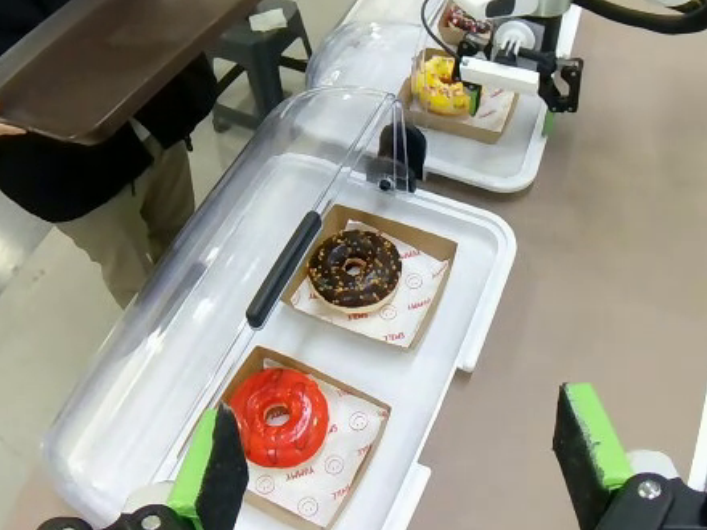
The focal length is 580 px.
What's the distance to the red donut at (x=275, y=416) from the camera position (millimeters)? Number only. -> 522
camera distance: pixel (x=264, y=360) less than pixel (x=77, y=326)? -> yes
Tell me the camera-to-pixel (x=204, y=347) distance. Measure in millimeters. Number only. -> 560
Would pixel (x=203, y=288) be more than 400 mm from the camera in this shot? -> yes
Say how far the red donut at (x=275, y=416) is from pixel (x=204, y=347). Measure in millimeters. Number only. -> 102
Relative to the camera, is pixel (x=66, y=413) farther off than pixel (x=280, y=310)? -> no
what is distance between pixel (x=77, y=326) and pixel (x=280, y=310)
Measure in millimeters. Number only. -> 1275
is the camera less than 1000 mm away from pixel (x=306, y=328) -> yes
